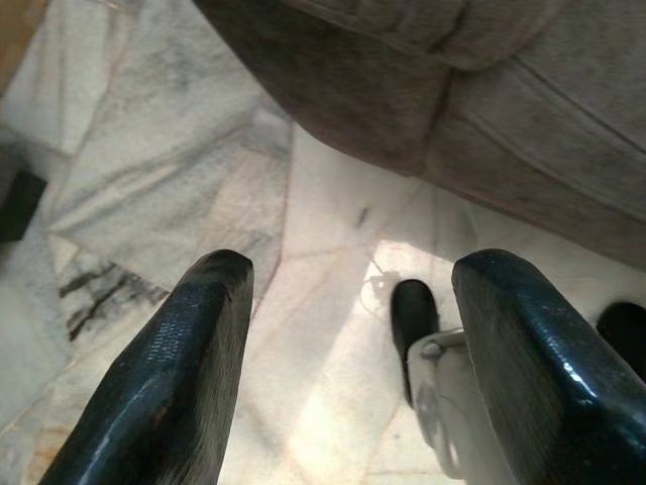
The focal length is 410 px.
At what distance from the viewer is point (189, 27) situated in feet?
2.34

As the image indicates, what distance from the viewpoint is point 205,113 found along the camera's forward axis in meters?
0.69

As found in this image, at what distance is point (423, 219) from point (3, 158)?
65.6 centimetres

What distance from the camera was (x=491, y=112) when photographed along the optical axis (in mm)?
233

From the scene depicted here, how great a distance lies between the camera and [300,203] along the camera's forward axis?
2.159ft

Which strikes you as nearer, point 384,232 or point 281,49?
point 281,49

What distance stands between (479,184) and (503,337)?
0.24 m

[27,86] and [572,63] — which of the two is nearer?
[572,63]

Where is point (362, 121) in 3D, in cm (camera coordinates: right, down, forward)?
(3.1, -10.1, 35.4)

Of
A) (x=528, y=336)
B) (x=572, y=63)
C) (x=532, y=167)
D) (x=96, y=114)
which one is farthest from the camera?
(x=96, y=114)

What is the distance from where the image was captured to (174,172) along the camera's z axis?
27.38 inches

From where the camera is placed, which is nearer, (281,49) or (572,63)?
(572,63)

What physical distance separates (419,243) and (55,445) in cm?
69.1

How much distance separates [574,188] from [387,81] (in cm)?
13.4

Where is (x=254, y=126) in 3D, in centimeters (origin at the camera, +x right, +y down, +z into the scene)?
(-12.0, -18.6, 67.9)

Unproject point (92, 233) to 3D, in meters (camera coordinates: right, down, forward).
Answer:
(-0.411, -0.009, 0.711)

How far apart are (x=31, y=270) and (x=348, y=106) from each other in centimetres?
69.2

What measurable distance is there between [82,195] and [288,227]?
38.4cm

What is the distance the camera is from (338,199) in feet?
2.13

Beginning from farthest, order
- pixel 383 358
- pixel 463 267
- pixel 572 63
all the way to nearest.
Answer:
pixel 383 358 → pixel 572 63 → pixel 463 267

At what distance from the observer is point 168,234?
685mm

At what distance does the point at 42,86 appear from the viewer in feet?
2.54

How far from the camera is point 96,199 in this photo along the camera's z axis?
717mm
